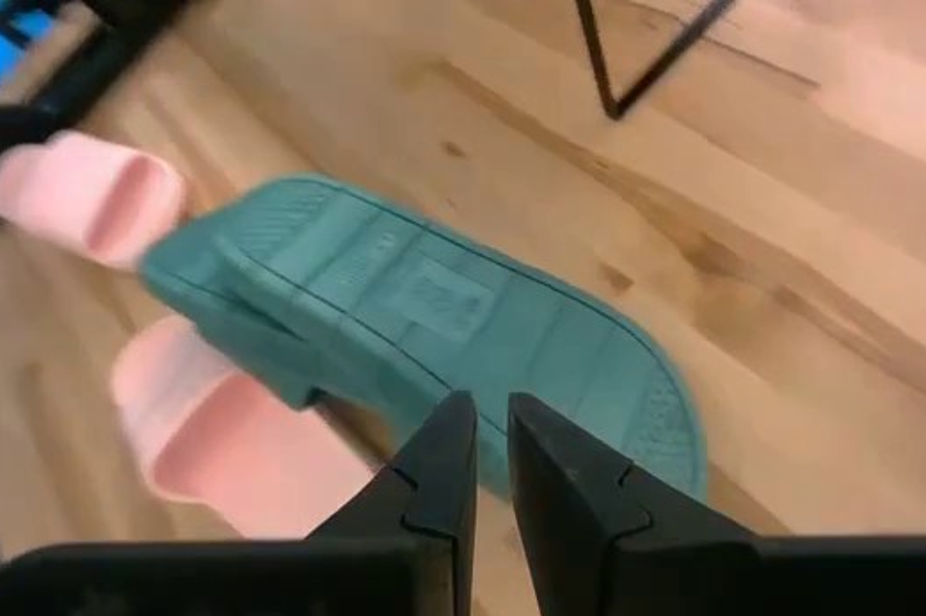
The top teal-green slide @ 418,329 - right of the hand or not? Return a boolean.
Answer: False
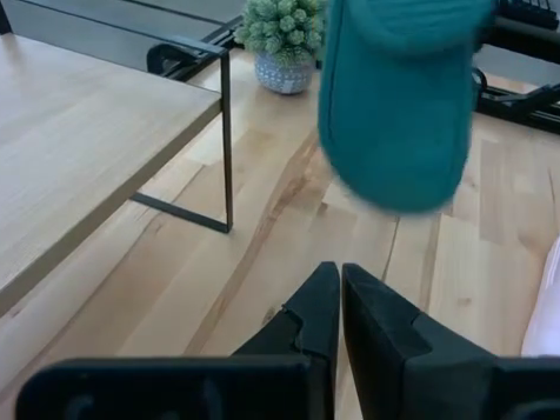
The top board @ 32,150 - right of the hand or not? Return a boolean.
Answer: False
